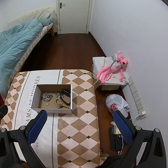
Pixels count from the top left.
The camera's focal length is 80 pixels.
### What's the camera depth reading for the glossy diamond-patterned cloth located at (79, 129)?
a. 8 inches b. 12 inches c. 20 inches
b

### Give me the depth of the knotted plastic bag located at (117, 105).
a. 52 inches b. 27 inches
b

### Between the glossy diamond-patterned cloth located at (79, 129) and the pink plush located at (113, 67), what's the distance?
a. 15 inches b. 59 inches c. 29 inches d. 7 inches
c

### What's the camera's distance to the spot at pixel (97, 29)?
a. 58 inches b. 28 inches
a

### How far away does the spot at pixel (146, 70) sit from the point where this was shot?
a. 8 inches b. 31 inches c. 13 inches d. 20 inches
d

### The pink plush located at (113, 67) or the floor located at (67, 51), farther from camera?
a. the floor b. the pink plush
a

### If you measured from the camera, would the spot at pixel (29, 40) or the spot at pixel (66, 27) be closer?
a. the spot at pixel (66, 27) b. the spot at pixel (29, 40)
b

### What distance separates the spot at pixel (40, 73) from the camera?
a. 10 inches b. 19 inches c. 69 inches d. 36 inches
b

